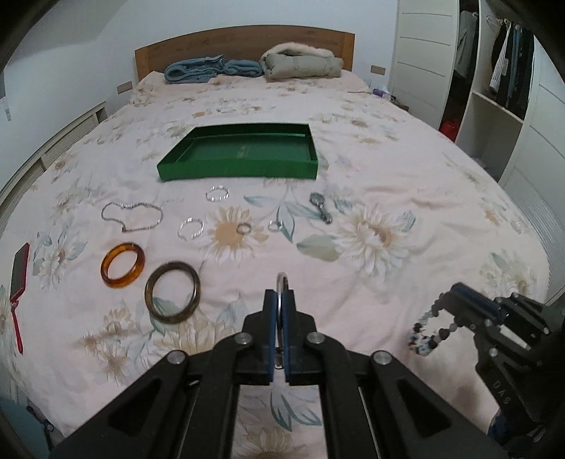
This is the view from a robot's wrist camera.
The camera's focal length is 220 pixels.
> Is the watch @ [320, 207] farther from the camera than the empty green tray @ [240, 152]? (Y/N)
N
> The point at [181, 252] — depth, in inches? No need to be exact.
about 10 in
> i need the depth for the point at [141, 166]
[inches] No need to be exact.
about 17 in
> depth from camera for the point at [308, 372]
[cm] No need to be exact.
about 7 cm
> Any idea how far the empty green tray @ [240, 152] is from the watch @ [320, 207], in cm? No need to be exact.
about 23 cm
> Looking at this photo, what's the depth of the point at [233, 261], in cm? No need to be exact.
about 25 cm
